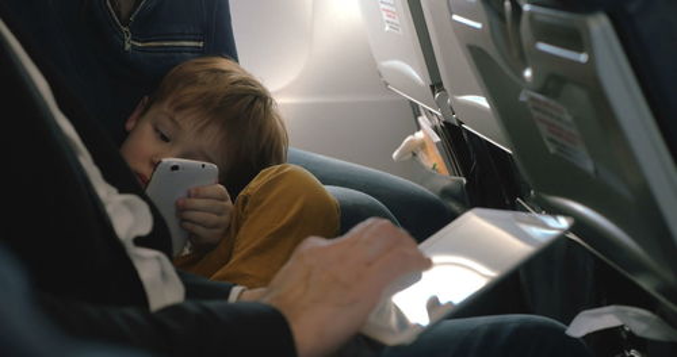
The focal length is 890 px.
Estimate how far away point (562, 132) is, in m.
0.96
